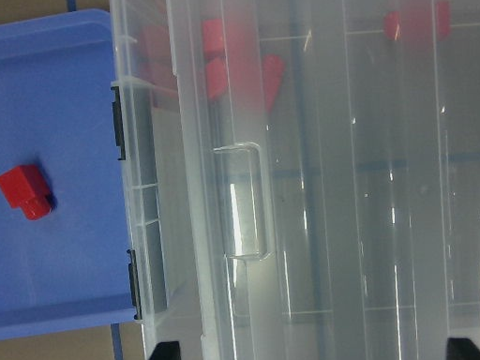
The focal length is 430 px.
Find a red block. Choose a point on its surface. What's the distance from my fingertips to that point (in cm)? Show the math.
Where the fingertips would meet: at (310, 348), depth ≈ 16.0 cm
Red block: at (23, 186), depth ≈ 46.0 cm
Forward = object depth − fingertip depth = 46.0 − 16.0 = 30.0 cm
Right of the fingertips ≈ -28.1 cm
Down from the fingertips ≈ -6.5 cm
Distance = √(forward² + right² + down²) = √(30.0² + (-28.1)² + (-6.5)²) = 41.6 cm
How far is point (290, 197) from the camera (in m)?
0.479
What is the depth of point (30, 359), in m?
0.510
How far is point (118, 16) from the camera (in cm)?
30.5
